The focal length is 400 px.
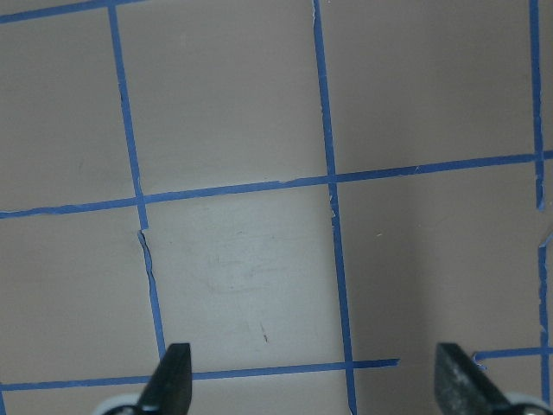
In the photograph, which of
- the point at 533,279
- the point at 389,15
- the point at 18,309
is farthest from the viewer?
the point at 18,309

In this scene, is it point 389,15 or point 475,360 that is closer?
point 389,15

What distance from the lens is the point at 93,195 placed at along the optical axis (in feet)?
1.648

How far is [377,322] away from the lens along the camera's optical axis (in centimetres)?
50.1

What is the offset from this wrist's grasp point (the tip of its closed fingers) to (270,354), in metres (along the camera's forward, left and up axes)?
(0.355, 0.024, -0.133)

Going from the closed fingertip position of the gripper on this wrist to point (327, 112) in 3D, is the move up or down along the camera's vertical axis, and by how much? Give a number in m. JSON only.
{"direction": "up", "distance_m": 0.169}

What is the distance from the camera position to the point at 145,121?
486 millimetres

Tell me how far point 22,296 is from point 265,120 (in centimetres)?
39.4

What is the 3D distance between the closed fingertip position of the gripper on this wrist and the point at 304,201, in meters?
0.333

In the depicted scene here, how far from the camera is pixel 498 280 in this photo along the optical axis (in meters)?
0.485

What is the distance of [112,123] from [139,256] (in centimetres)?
16.9

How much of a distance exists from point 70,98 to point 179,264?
24.3 centimetres

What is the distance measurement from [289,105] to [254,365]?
0.332 metres

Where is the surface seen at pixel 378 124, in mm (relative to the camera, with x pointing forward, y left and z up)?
(470, -116, 96)

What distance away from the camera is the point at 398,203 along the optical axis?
18.90 inches

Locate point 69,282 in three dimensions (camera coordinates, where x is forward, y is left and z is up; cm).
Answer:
(51.9, 27.4, -9.8)

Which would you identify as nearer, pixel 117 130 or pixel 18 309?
pixel 117 130

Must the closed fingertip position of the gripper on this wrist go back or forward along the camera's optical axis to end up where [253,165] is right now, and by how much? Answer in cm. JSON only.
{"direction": "forward", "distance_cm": 32.4}

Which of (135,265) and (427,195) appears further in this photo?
(135,265)

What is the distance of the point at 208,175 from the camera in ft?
1.607

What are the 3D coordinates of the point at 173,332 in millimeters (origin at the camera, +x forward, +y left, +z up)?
(520, 139, -163)

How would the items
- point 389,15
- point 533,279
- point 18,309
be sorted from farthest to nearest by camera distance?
point 18,309, point 533,279, point 389,15

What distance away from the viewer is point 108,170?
0.497 m

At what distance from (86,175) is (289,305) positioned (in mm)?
301

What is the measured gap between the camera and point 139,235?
1.658ft

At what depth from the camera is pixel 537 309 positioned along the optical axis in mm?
487

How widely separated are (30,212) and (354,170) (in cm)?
41.3
